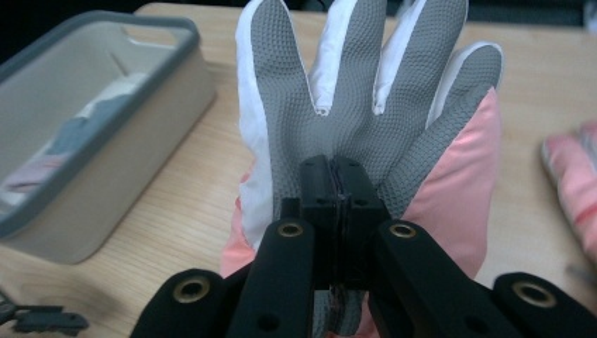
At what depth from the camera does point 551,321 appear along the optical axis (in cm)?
4.9

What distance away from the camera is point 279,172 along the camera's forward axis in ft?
0.372

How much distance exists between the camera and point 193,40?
30.8 centimetres

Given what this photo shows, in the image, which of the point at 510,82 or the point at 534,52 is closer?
the point at 510,82

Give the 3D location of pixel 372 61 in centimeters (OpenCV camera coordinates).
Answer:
(3.2, -4.6, 13.1)

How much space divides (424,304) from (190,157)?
0.313 metres

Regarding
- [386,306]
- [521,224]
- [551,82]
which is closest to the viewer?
[386,306]

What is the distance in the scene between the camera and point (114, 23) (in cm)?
37.4

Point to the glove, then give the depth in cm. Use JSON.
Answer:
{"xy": [365, 111], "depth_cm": 12.6}

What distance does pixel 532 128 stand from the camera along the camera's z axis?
289mm

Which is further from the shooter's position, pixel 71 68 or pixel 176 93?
pixel 71 68

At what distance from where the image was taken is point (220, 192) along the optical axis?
0.297m

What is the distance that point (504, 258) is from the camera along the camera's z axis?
0.739ft

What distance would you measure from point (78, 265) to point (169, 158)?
12.9 centimetres

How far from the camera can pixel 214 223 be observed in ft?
0.912

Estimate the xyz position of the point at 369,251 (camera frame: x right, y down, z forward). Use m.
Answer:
(0.019, 0.021, 0.079)

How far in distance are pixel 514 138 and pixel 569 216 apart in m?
0.091

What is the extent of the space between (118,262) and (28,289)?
0.080 m
